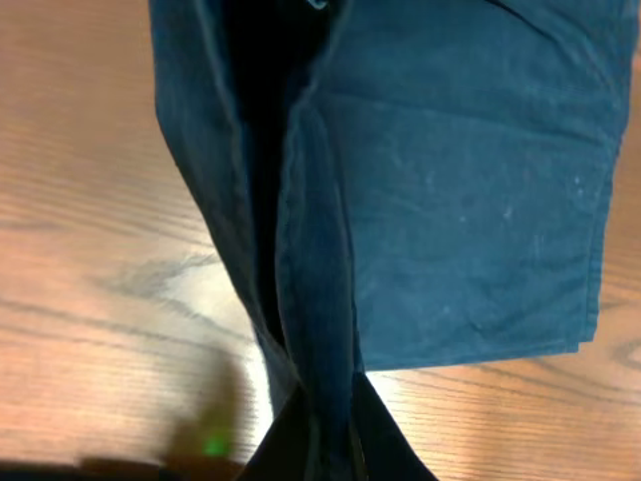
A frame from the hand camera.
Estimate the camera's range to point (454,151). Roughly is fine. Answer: 31 cm.
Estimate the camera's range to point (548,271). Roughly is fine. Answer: 34 cm.
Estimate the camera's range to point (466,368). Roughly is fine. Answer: 36 cm.
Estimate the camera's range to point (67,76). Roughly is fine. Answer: 29 cm.
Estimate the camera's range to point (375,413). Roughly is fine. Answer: 7 cm.
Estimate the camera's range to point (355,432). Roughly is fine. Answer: 7 cm.
